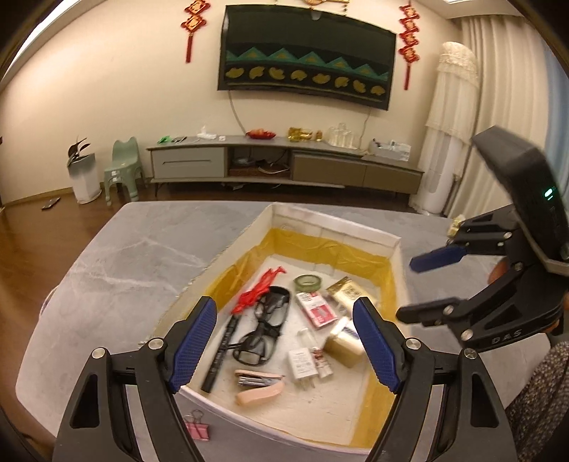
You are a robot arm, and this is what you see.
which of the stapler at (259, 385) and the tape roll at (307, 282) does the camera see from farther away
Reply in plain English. the tape roll
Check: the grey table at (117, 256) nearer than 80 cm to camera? Yes
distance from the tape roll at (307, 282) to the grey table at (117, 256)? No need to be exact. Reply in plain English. Roughly 42 cm.
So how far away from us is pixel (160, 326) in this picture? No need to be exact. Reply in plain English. It's about 17 cm away.
